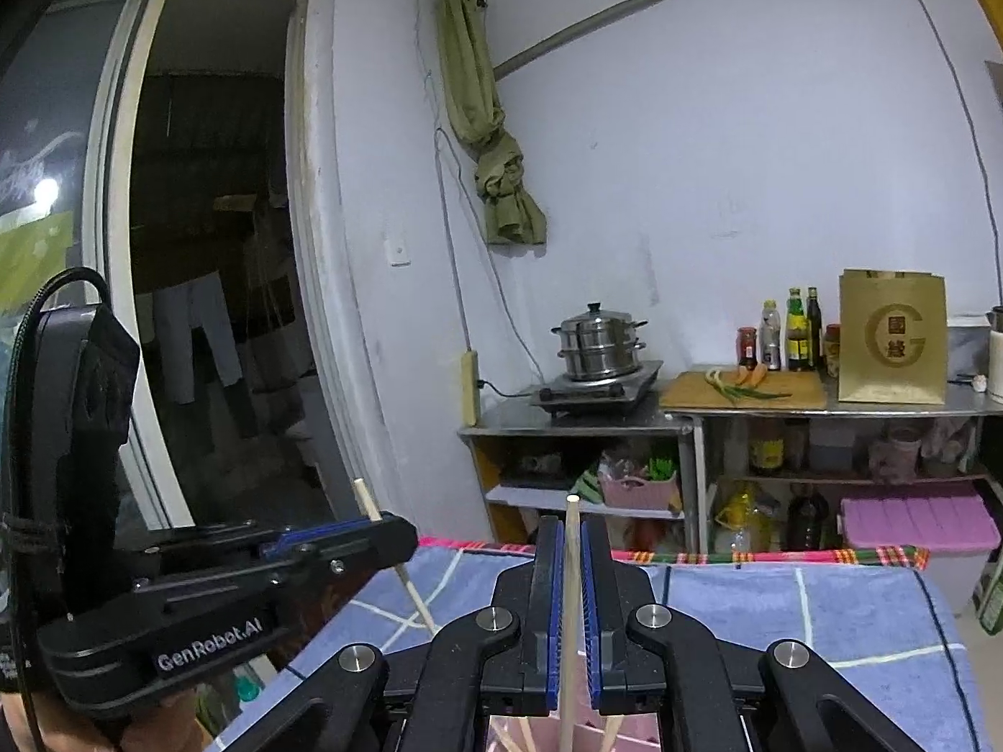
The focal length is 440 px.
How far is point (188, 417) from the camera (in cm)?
224.6
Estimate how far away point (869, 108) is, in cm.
91.6
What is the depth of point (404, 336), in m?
1.208
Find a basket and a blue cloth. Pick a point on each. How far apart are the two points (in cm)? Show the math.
Basket: at (632, 493), depth ≈ 124.2 cm
Blue cloth: at (887, 632), depth ≈ 33.5 cm
Offset in the image plane ≈ 15.3 cm
Depth offset = 124.2 − 33.5 = 90.7 cm
Total distance = √(offset in the image plane² + depth offset²) = √(15.3² + 90.7²) = 92.0 cm
